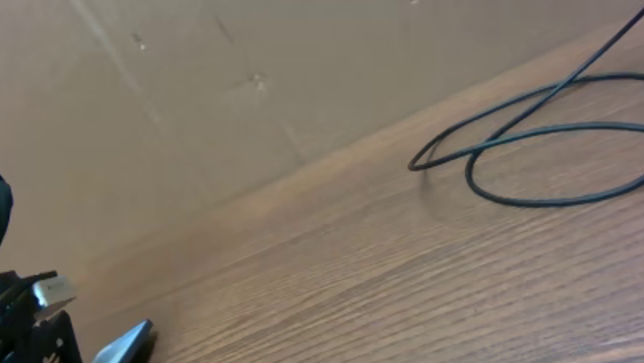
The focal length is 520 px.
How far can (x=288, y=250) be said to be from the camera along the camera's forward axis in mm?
502

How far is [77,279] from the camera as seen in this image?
73.8 cm

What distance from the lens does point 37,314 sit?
15.48 inches

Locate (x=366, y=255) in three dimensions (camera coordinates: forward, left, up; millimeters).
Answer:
(433, -36, -61)

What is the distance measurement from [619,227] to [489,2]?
1.017 ft

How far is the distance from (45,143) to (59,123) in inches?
1.61

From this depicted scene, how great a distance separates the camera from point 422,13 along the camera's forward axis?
1.858ft

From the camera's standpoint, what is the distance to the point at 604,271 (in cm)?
30.9

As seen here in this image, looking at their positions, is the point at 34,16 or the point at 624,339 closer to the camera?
the point at 624,339

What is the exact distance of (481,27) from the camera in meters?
0.570

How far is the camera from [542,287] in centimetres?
32.1

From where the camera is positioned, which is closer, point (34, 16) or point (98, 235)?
point (34, 16)

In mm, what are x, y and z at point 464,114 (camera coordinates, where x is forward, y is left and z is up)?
(551, -143, 68)

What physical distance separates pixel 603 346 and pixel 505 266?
0.084 meters

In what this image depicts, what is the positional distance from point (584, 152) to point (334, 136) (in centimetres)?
29.4

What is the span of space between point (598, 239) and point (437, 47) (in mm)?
312

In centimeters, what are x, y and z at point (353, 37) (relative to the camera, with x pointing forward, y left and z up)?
(58.2, -3.3, 15.7)

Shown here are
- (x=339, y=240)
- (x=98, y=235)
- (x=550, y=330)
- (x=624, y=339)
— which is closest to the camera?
(x=624, y=339)

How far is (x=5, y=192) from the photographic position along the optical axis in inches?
14.82

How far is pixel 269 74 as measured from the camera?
1.993 ft

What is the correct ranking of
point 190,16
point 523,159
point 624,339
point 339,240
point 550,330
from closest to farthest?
point 624,339
point 550,330
point 523,159
point 339,240
point 190,16

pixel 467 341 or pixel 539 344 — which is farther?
pixel 467 341

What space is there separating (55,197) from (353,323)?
1.750ft
